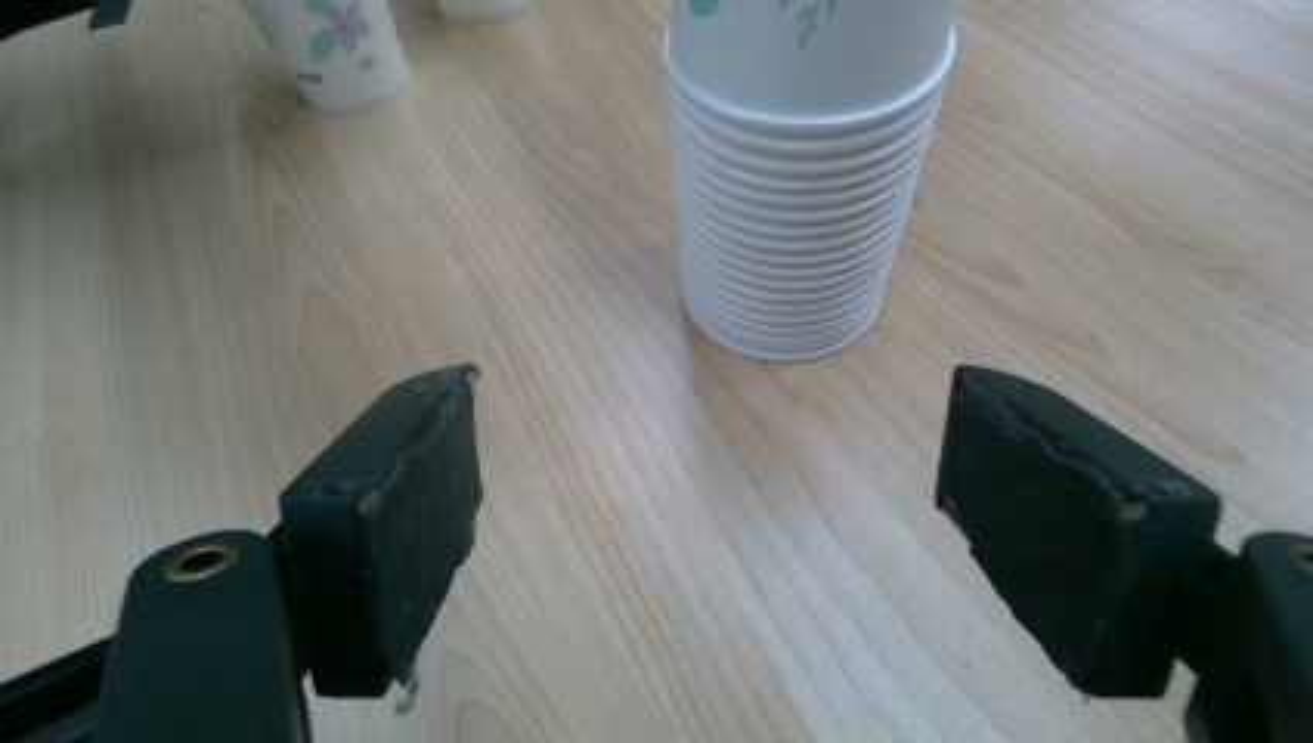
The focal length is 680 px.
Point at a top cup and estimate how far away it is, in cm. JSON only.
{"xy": [794, 60], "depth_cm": 14.1}
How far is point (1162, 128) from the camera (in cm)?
27.7
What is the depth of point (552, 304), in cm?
25.2
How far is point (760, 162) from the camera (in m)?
0.163
